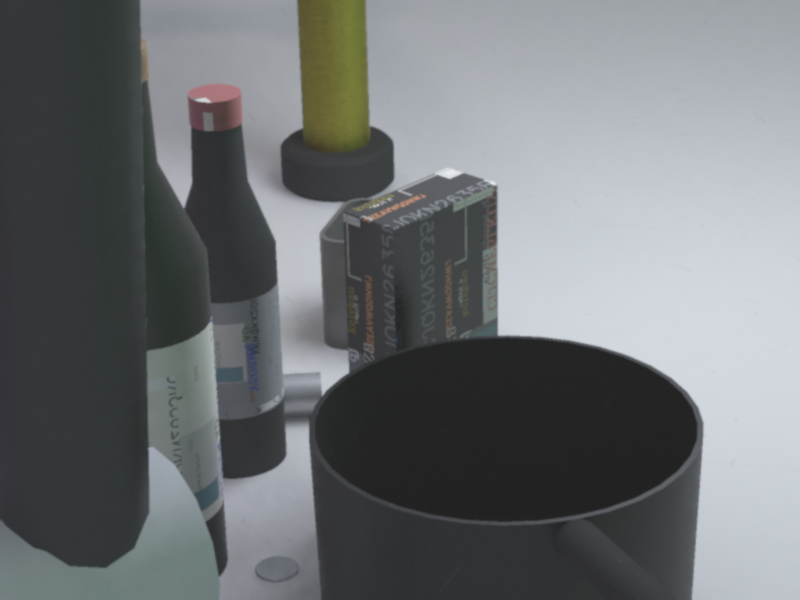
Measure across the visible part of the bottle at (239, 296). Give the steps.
True size ≈ 23.6 cm
Opposite edges: (209, 84), (265, 472)
Apparent size = √((265 - 209)² + (472 - 84)²) = 392 px
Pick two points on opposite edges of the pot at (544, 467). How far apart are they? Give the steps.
True size ≈ 19.2 cm
Opposite edges: (311, 467), (700, 467)
Apparent size = 700 - 311 = 389 px
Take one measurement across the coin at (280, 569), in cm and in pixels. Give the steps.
True size ≈ 2.4 cm
Opposite edges: (255, 569), (298, 569)
Apparent size = 298 - 255 = 43 px
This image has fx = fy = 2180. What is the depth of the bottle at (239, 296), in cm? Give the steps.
Distance from the camera = focal length × true size / apparent size = 2180 × 23.6 / 392 = 131.2 cm
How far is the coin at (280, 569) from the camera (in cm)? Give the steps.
Distance from the camera = focal length × true size / apparent size = 2180 × 2.4 / 43 = 121.7 cm
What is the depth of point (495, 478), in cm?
123.0
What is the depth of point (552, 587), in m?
1.035
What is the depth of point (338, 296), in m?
1.427
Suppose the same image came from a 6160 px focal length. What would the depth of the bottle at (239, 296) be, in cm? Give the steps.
Distance from the camera = focal length × true size / apparent size = 6160 × 23.6 / 392 = 370.9 cm
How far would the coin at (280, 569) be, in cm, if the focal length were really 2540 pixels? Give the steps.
Distance from the camera = focal length × true size / apparent size = 2540 × 2.4 / 43 = 141.8 cm
